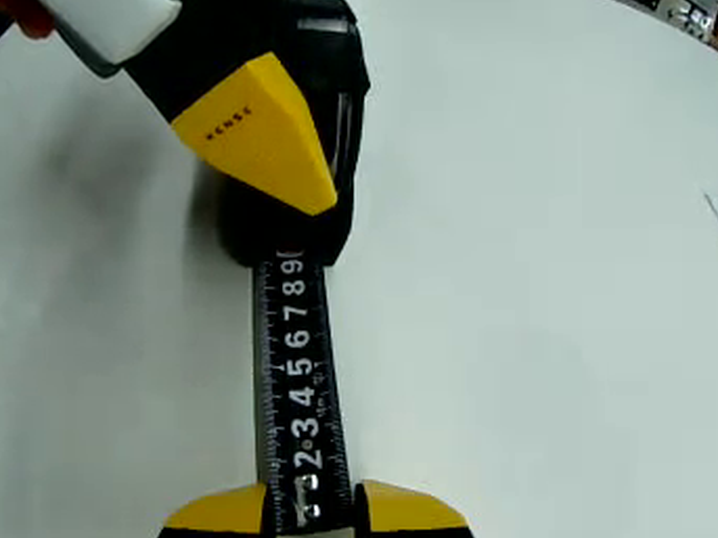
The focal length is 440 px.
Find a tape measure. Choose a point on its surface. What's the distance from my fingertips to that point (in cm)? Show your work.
Where the fingertips would meet: pixel (336, 478), depth: about 12.5 cm
Tape measure: pixel (302, 449), depth: about 11.9 cm
Ahead = object depth - fingertip depth = 11.9 - 12.5 = -0.6 cm
Right of the fingertips: about -1.0 cm
Down from the fingertips: about -1.3 cm
Distance = sqrt(ahead^2 + right^2 + down^2) = sqrt((-0.6)^2 + (-1.0)^2 + (-1.3)^2) = 1.7 cm
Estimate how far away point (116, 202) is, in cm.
18.3
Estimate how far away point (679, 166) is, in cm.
24.7
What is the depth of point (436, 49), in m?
0.281
